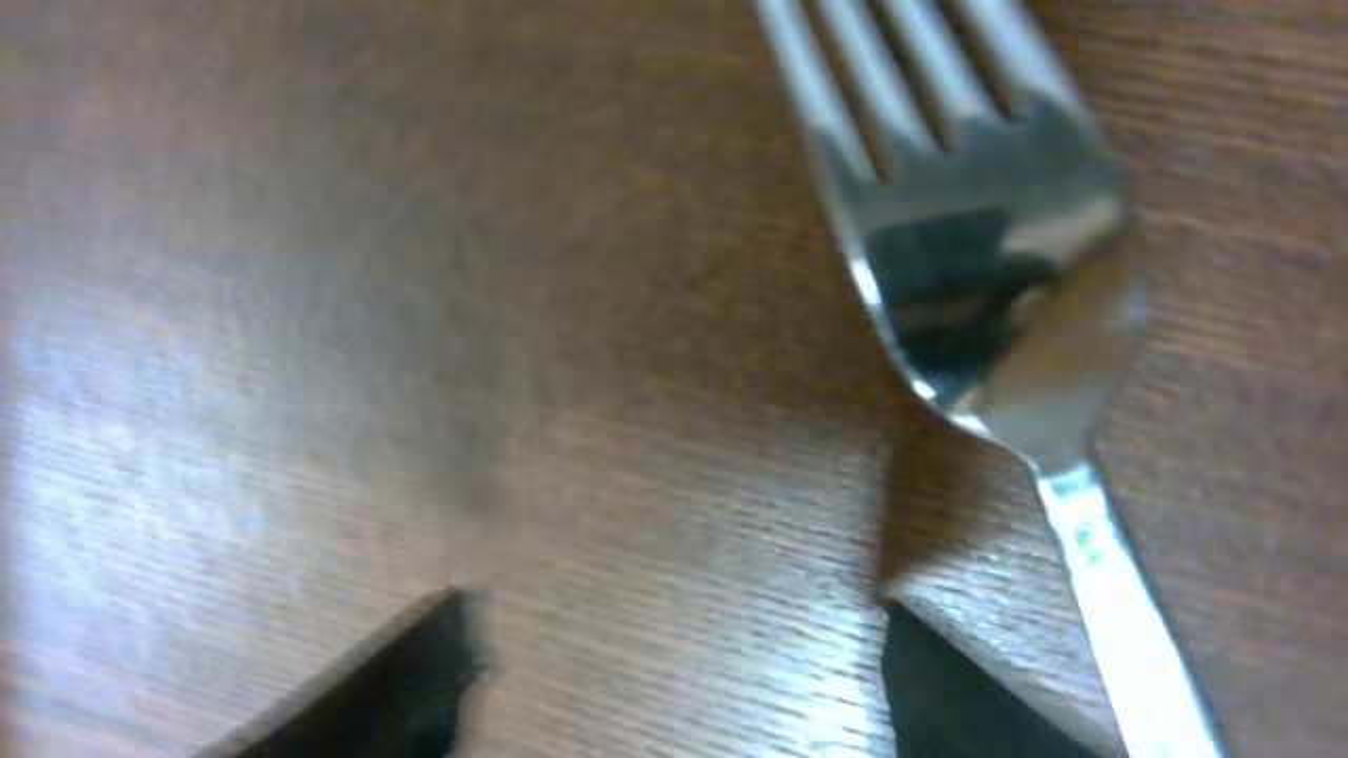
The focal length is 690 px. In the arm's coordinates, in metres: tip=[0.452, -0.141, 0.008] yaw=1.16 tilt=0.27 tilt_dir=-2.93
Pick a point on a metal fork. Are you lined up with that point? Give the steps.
Metal fork: at (980, 220)
Spot straight below the gripper: (681, 577)
Offset right in the picture ≈ 0.035 m
Offset up in the picture ≈ 0.055 m
Picture right, in the arm's axes = (cos(yaw), sin(yaw)) = (cos(1.16), sin(1.16)) = (0.399, 0.917)
Picture up, in the arm's axes = (-sin(yaw), cos(yaw)) = (-0.917, 0.399)
Move = offset right · picture right + offset up · picture up = 0.035 · (0.399, 0.917) + 0.055 · (-0.917, 0.399) = (-0.036, 0.054) m
Target = tip + move = (0.452, -0.141) + (-0.036, 0.054) = (0.416, -0.087) m
Distance to move = √((-0.036)² + 0.054²) = 0.065 m
Lined up (within 0.02 m)? 0.065 ≥ 0.02, so no
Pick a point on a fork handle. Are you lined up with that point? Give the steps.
Fork handle: at (1163, 716)
Spot straight below the gripper: (681, 577)
Offset right in the picture ≈ 0.071 m
Offset up in the picture ≈ -0.016 m
Picture right, in the arm's axes = (cos(yaw), sin(yaw)) = (cos(1.16), sin(1.16)) = (0.399, 0.917)
Picture up, in the arm's axes = (-sin(yaw), cos(yaw)) = (-0.917, 0.399)
Move = offset right · picture right + offset up · picture up = 0.071 · (0.399, 0.917) + (-0.016) · (-0.917, 0.399) = (0.043, 0.059) m
Target = tip + move = (0.452, -0.141) + (0.043, 0.059) = (0.495, -0.082) m
Distance to move = √(0.043² + 0.059²) = 0.073 m
Lined up (within 0.02 m)? 0.073 ≥ 0.02, so no
